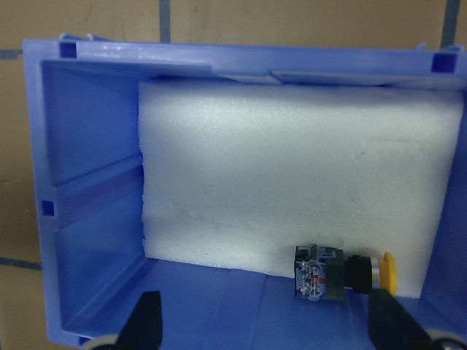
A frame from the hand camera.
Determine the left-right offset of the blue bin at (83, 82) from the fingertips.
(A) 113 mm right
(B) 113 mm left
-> B
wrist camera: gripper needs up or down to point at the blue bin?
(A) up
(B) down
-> A
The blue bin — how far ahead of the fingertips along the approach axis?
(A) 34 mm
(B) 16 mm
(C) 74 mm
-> C
